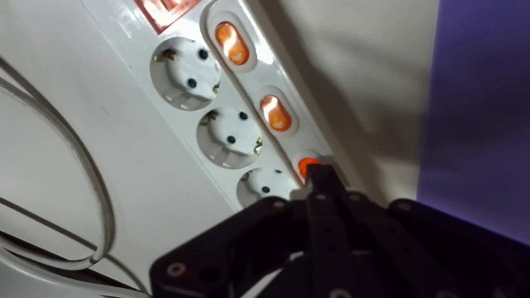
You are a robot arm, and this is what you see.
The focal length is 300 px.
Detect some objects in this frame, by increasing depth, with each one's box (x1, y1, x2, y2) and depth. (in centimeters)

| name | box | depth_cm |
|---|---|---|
| white power strip | [82, 0, 333, 210] | 17.4 |
| purple sheet | [417, 0, 530, 244] | 19.4 |
| white cable | [0, 56, 114, 270] | 23.1 |
| white cable | [0, 248, 150, 298] | 26.4 |

